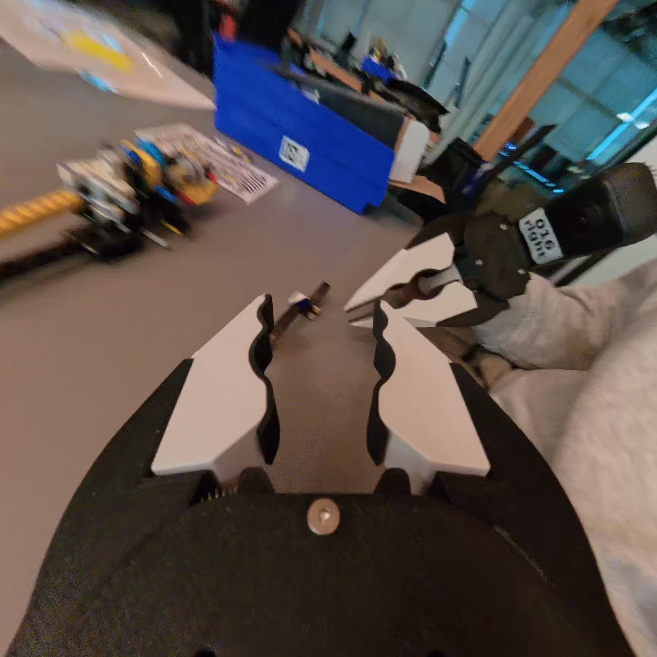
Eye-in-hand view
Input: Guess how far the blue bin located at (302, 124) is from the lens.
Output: 39.2 cm
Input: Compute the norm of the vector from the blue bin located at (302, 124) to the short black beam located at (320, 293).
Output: 29.4 cm
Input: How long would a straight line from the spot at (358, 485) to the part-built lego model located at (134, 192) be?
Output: 25.4 cm
